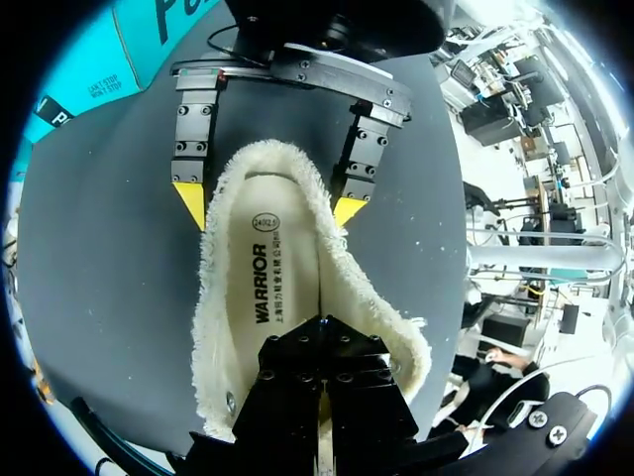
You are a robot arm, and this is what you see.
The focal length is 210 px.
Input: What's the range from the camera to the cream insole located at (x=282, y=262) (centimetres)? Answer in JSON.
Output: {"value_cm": 13.0}
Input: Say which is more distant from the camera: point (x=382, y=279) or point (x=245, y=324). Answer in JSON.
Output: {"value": "point (x=382, y=279)"}
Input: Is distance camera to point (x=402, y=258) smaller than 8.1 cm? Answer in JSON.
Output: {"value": false}
